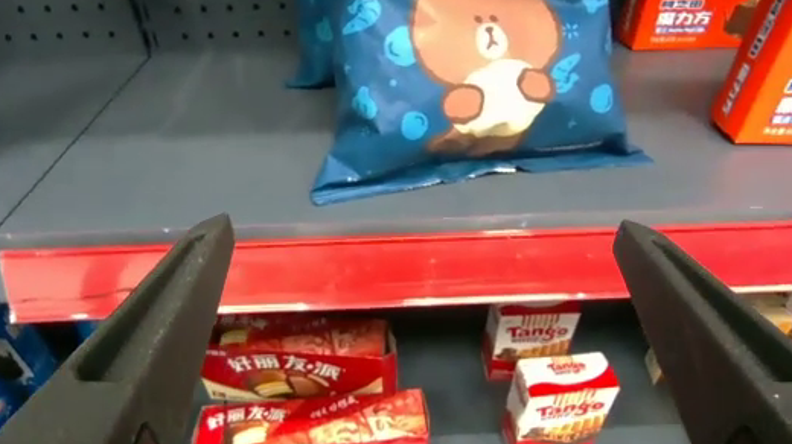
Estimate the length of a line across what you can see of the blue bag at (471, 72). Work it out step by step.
Physical size ≈ 16.0 cm
Opposite edges: (337, 89), (607, 55)
Size in the image = √((607 - 337)² + (89 - 55)²) = 272 px
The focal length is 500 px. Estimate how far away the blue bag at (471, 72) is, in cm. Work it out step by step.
Depth = focal length · physical size / size in the image = 500 · 16.0 / 272 = 29.4 cm
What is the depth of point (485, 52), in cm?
28.8
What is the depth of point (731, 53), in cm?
45.1
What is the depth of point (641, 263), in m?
0.111
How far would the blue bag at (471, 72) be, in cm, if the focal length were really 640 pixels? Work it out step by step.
Depth = focal length · physical size / size in the image = 640 · 16.0 / 272 = 37.6 cm
